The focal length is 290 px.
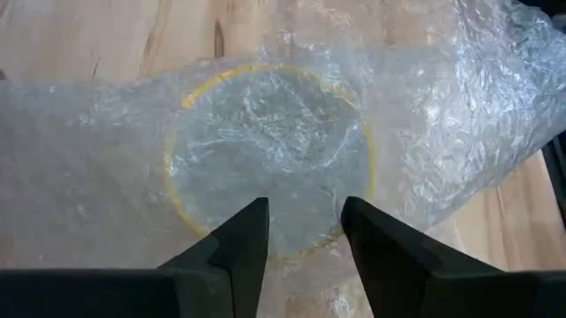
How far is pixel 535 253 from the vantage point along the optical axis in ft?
0.688

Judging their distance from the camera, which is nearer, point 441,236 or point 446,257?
point 446,257

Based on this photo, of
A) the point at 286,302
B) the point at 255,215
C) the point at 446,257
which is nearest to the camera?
the point at 446,257

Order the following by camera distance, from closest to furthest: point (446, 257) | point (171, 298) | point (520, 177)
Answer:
1. point (171, 298)
2. point (446, 257)
3. point (520, 177)

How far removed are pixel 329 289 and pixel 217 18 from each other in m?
0.237

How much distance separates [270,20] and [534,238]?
0.276 meters

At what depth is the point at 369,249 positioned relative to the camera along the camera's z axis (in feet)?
0.281

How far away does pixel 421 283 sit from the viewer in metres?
0.060

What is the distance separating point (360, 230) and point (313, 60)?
0.188 metres

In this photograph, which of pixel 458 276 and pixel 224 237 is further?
pixel 224 237

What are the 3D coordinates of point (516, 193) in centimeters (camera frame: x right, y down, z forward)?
(18.3, 2.5, 22.4)

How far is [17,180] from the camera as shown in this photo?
7.35 inches

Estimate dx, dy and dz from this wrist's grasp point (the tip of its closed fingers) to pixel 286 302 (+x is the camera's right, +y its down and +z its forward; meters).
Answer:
(-0.009, 0.071, 0.073)

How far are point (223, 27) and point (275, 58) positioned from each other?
54mm

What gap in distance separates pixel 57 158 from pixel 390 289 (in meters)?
0.222

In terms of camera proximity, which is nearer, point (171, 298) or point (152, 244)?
point (171, 298)

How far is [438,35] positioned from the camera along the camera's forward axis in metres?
0.270

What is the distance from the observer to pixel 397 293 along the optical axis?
7.0 centimetres

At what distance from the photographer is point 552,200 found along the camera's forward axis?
22.5 cm

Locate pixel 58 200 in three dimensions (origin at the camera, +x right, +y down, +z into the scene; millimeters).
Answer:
(-151, 26, 189)

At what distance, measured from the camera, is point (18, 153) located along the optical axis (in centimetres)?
19.0

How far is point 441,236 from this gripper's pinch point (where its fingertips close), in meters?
0.147

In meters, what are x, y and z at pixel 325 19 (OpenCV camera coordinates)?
(0.038, -0.132, 0.264)

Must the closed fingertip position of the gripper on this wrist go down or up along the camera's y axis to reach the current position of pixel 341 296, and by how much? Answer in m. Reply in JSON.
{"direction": "down", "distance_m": 0.069}

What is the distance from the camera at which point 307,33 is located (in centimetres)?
25.5

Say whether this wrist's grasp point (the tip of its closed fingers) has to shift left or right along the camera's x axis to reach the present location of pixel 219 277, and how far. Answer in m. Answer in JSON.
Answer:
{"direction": "left", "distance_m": 0.022}

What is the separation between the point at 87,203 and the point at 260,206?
0.514ft
